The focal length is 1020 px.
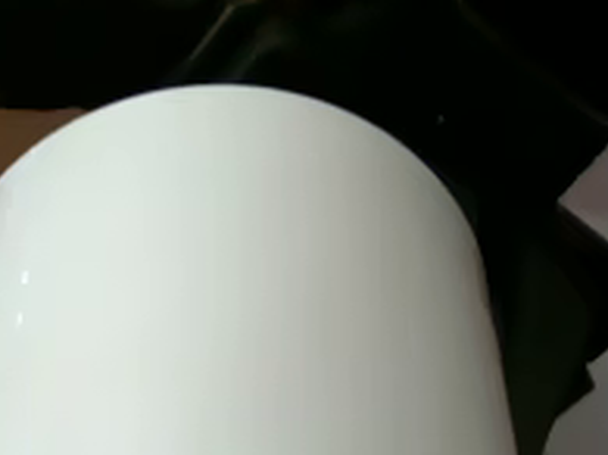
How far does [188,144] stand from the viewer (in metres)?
0.104

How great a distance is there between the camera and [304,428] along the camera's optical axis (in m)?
0.081

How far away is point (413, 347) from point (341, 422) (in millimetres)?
14

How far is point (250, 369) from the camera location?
84 millimetres

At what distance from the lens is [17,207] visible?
10.5 cm

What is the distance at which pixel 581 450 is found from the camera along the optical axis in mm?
542

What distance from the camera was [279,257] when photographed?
94mm

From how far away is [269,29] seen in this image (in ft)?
0.536

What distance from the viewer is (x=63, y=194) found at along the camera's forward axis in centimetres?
10.1

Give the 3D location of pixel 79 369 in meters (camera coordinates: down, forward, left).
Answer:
(0.012, 0.084, 0.019)

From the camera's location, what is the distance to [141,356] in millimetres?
84

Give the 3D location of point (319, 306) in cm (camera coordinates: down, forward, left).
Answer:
(0.7, 9.1, -0.1)

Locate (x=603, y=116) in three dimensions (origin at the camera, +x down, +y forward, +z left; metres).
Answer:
(-0.017, 0.169, -0.047)
